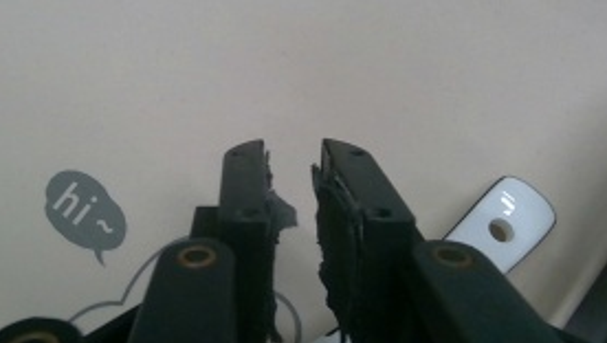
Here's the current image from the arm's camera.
the point at (102, 161) depth from viewpoint = 5.7 in
the point at (458, 106) → the point at (592, 306) length = 2.5 in
sensor-to-point at (243, 181) distance = 3.5 in
the point at (592, 306) depth = 5.1 in
the point at (256, 104)-the point at (363, 333) closer to camera = the point at (363, 333)
true distance the point at (363, 333) to the point at (174, 286) = 1.3 in
